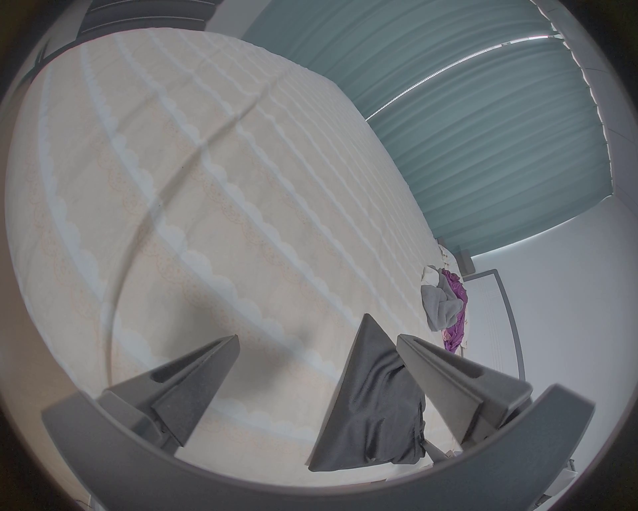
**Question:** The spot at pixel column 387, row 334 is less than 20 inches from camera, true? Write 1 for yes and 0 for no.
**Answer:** 1

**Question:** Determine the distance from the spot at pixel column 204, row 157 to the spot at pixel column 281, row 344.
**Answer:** 8 inches

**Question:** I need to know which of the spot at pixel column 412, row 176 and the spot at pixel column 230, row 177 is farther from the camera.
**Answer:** the spot at pixel column 412, row 176

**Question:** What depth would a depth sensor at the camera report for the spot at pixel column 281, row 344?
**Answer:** 6 inches

